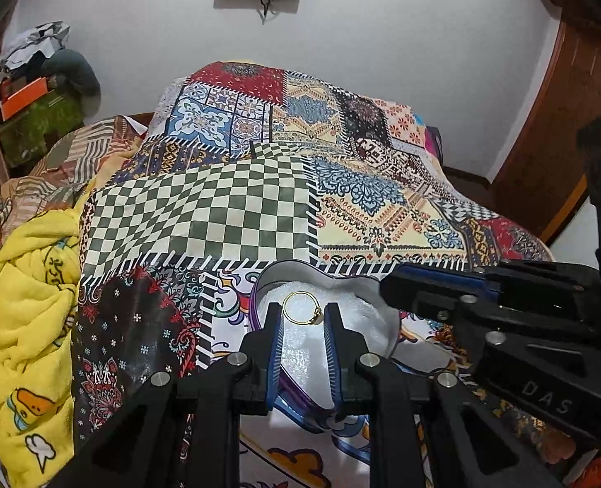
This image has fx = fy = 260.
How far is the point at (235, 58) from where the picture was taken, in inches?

40.1 inches

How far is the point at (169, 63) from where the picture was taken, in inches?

37.4 inches

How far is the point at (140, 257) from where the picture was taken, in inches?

6.6 inches

